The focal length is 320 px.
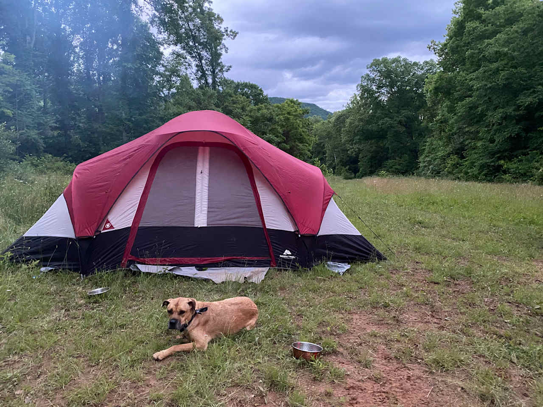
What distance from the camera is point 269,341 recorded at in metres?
2.85

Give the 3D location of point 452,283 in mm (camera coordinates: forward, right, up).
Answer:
(4242, 2429, -1077)

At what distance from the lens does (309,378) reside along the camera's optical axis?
243 cm

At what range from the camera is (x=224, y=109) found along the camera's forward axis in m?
26.1

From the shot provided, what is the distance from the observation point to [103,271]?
4082 mm

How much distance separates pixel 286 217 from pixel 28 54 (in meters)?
20.3

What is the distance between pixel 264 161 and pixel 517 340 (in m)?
3.40

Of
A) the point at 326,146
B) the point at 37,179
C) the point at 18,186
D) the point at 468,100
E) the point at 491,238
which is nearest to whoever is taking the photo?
the point at 491,238

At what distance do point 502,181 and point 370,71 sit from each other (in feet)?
68.6

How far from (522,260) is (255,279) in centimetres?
426

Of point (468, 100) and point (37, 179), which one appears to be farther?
point (468, 100)

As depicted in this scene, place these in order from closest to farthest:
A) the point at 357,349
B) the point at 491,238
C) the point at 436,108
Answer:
the point at 357,349 → the point at 491,238 → the point at 436,108

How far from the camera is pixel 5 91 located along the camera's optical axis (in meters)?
14.2

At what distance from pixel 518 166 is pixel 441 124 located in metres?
9.10

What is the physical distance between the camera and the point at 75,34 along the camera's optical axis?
1855cm

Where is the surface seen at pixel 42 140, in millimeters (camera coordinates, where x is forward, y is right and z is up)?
(16828, -12183, 3325)

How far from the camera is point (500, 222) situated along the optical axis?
7.20 m

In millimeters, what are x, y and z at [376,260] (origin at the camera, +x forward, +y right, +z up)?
(4914, 1622, -892)

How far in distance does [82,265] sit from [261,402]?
311 centimetres

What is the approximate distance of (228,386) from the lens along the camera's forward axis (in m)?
2.30

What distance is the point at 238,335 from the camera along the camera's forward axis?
9.57 feet

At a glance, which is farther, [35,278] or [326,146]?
[326,146]
